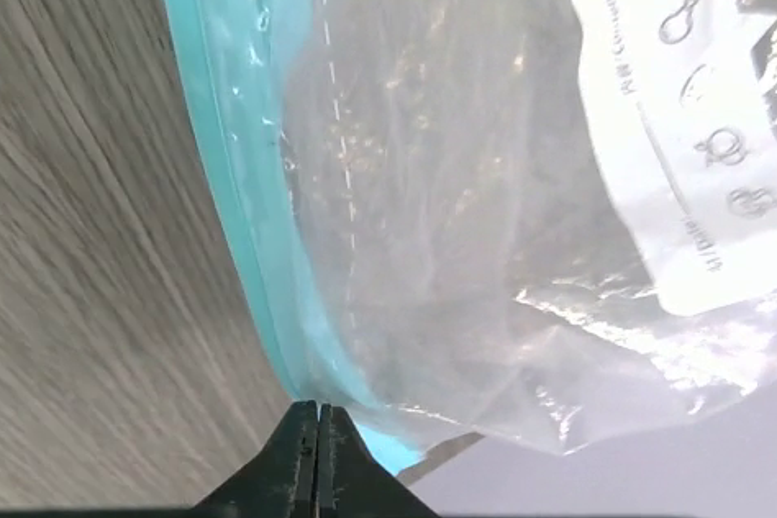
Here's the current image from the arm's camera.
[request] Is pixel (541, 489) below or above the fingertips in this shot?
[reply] Below
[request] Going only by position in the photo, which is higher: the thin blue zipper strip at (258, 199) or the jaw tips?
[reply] The thin blue zipper strip at (258, 199)
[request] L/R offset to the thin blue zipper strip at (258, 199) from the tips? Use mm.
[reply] Left: 14 millimeters
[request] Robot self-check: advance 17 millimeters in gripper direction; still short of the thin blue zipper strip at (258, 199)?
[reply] Yes
